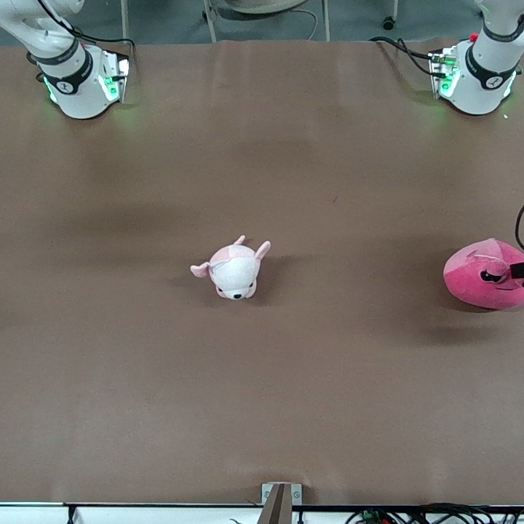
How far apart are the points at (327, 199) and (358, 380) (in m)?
0.44
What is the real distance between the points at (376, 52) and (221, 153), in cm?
53.6
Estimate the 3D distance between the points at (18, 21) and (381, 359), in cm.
106.2
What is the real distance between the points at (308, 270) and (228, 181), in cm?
31.2
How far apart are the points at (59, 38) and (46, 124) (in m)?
0.28
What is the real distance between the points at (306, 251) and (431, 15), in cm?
195.8
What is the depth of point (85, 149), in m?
1.26
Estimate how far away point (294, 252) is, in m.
1.15
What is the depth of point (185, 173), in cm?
123.2
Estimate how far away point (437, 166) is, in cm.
122.2
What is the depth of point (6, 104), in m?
1.32
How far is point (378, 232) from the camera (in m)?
1.16
